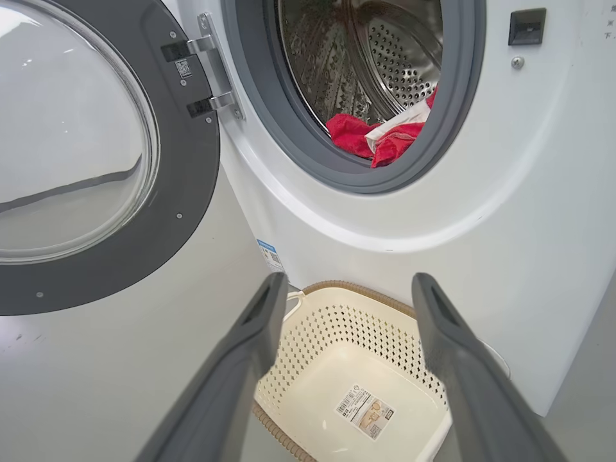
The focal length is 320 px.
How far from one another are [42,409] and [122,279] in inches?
14.96

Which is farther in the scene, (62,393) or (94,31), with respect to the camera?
(62,393)

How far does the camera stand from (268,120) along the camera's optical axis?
0.460m

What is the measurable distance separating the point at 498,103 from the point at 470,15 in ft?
0.221

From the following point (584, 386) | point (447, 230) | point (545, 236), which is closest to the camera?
point (545, 236)

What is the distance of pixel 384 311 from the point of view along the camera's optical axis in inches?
18.72

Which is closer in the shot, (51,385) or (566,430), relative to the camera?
(566,430)

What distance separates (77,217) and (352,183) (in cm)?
36.9

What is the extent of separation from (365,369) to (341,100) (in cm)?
49.8

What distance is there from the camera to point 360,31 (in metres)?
0.614

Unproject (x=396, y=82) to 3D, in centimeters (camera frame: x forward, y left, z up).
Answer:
(63.9, -18.3, 31.1)

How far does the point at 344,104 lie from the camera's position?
2.024 feet

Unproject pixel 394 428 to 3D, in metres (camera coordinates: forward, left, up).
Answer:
(0.435, -0.122, -0.279)

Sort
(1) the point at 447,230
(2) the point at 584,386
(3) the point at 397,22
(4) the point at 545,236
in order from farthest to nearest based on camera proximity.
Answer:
(3) the point at 397,22 → (2) the point at 584,386 → (1) the point at 447,230 → (4) the point at 545,236

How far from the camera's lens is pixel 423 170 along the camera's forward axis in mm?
323

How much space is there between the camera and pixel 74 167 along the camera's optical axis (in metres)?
0.426

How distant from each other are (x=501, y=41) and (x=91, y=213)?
1.656 feet

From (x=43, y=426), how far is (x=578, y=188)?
0.874 m

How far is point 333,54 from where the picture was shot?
0.597m

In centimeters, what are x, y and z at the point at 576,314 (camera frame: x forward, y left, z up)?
(26.2, -24.4, -7.7)

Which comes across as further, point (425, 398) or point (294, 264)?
point (294, 264)

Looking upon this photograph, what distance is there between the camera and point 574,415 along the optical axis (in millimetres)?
386

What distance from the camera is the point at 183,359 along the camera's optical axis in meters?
0.654
